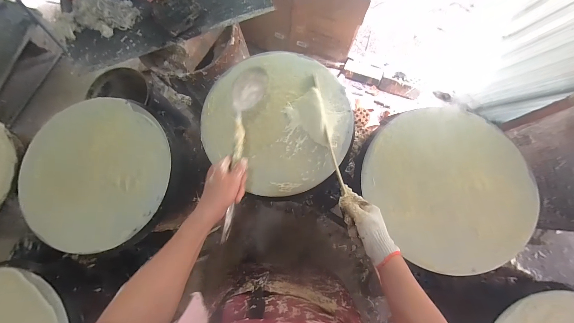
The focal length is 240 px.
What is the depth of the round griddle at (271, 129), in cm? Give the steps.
Endpoints: (200, 124), (353, 124)
Real size ≈ 38.9 cm
Size in pixels = 353 − 200 = 153 px
Distance = focal length × real size ÷ size in pixels = 240 × 38.9 ÷ 153 = 61.0 cm
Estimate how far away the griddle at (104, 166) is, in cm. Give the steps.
Endpoints: (94, 98), (94, 253)
Real size ≈ 38.9 cm
Size in pixels = 253 − 98 = 155 px
Distance = focal length × real size ÷ size in pixels = 240 × 38.9 ÷ 155 = 60.2 cm
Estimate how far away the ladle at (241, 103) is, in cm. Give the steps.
Endpoints: (265, 70), (221, 243)
Real size ≈ 34.5 cm
Size in pixels = √((265 − 221)² + (243 − 70)²) = 179 px
Distance = focal length × real size ÷ size in pixels = 240 × 34.5 ÷ 179 = 46.3 cm
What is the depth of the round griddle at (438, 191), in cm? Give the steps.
Endpoints: (361, 191), (539, 191)
Real size ≈ 41.7 cm
Size in pixels = 539 − 361 = 178 px
Distance = focal length × real size ÷ size in pixels = 240 × 41.7 ÷ 178 = 56.2 cm
